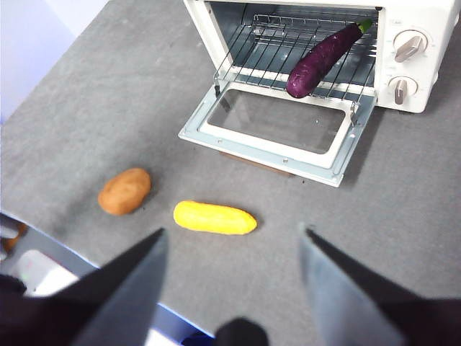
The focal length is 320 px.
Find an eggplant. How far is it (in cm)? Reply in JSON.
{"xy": [312, 68], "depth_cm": 45.3}
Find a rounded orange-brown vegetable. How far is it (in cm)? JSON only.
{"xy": [124, 192], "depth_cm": 53.9}
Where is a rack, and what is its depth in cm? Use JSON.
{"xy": [266, 47], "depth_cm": 62.3}
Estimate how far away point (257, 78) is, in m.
0.589
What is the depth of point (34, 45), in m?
1.343
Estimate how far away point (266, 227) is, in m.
0.492
